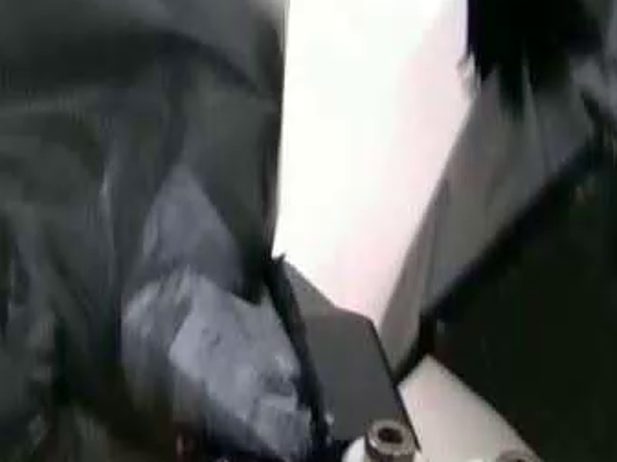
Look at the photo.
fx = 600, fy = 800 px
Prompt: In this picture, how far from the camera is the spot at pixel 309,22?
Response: 392 mm

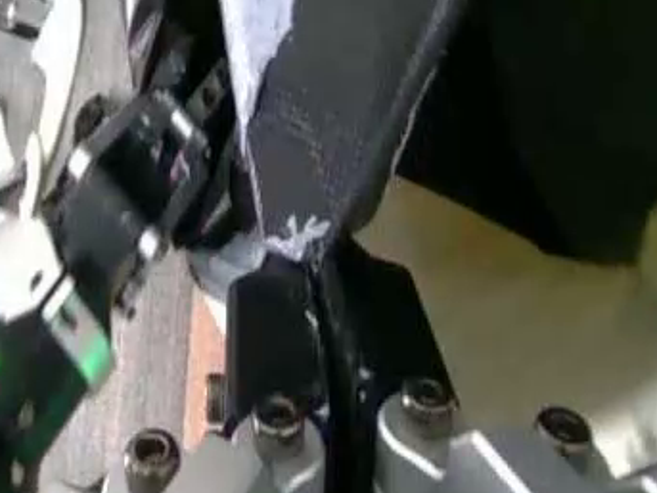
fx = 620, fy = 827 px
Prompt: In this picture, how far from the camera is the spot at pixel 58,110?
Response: 1135 mm

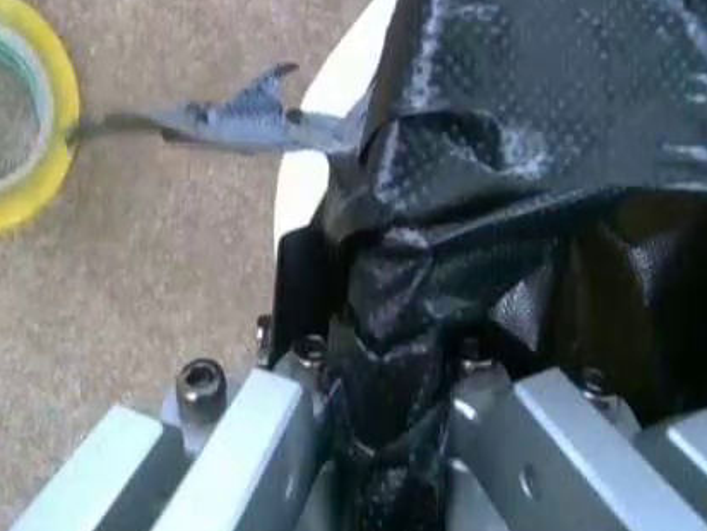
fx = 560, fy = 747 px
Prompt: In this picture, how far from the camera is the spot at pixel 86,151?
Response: 403 mm

